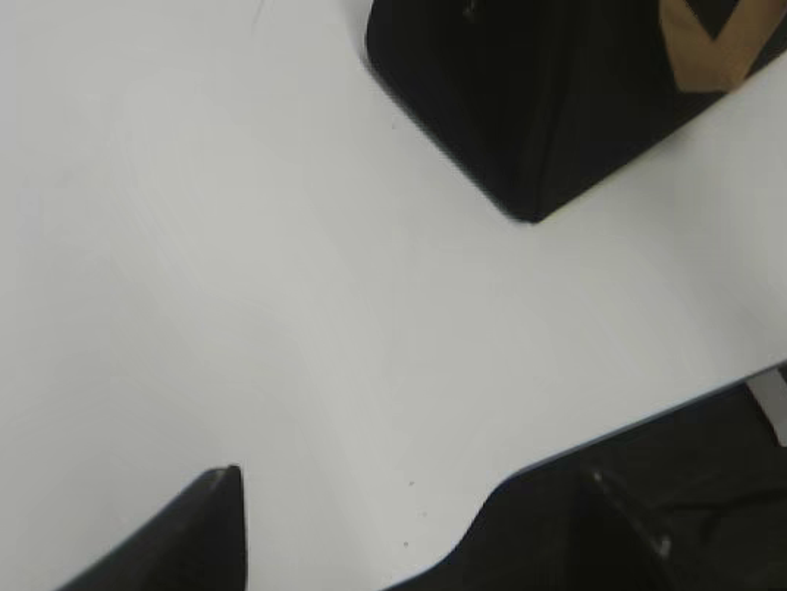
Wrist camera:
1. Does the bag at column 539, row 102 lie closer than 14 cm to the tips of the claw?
no
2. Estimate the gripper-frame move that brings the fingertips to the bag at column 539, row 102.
right: 6.1 cm; up: 5.1 cm; forward: 23.5 cm
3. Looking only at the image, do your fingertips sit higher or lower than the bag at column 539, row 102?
lower
